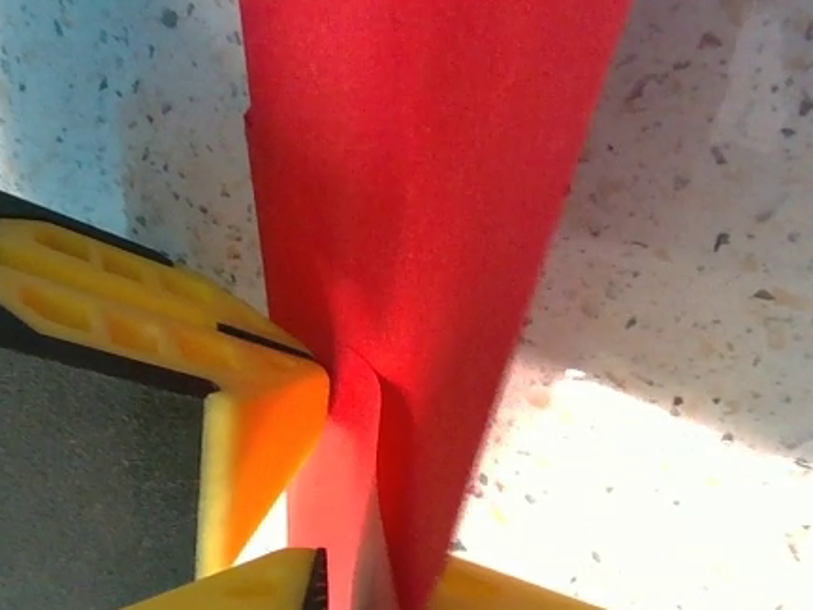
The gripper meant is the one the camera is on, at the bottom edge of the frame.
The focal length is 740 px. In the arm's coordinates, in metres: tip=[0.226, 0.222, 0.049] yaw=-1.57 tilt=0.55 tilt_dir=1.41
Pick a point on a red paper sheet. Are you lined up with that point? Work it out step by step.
Red paper sheet: at (433, 2)
Where the gripper would land: (486, 432)
Gap right in the picture ~ -0.008 m
Gap up in the picture ~ 0.069 m
Picture right, in the arm's axes = (cos(yaw), sin(yaw)) = (cos(-1.57), sin(-1.57)) = (0.001, -1.000)
Picture up, in the arm's axes = (-sin(yaw), cos(yaw)) = (1.000, 0.001)
Move = gap right * picture right + gap up * picture up = -0.008 * (0.001, -1.000) + 0.069 * (1.000, 0.001) = (0.069, 0.008) m
Target = tip + move = (0.226, 0.222) + (0.069, 0.008) = (0.295, 0.230) m
Length of the move = sqrt(0.069**2 + 0.008**2) = 0.069 m
Lined up (within 0.02 m)? 0.069 >= 0.02, so no
